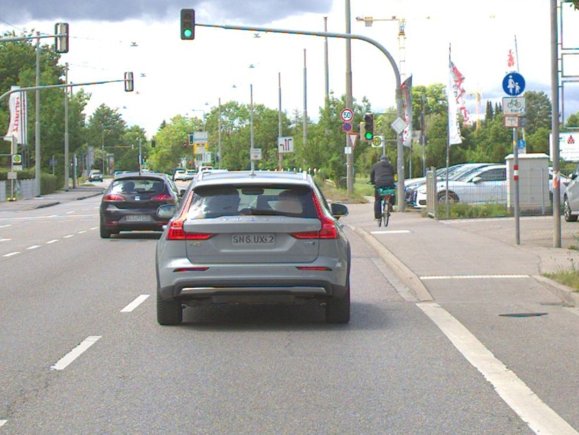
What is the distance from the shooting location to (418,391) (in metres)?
13.5

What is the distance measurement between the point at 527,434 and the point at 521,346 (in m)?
5.55

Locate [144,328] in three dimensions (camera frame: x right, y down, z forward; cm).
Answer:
(-136, 103, 1883)

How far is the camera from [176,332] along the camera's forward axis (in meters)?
18.3

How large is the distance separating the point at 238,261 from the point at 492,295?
6267 millimetres

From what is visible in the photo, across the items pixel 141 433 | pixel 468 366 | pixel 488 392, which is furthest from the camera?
pixel 468 366

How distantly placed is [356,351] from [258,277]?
188cm

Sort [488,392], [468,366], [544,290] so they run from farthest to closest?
[544,290], [468,366], [488,392]

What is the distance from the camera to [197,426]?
1165cm

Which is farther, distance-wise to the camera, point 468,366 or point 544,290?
point 544,290

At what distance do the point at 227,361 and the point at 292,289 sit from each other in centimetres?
255

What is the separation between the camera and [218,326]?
60.0 ft

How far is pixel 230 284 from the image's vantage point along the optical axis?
17913 mm

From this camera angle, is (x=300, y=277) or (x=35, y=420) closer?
(x=35, y=420)

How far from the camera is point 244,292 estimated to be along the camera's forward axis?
17892mm

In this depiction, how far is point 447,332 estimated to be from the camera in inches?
715

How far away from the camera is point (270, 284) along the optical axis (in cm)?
1787

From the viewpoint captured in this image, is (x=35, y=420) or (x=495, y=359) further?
(x=495, y=359)

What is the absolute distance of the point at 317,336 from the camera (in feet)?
58.7

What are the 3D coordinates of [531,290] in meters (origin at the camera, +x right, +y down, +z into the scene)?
(2.89, 0.86, 24.08)

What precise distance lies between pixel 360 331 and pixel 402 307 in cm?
310

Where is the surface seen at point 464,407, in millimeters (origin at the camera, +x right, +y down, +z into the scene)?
(1099, 1185, 12697)

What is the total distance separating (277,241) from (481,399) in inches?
206
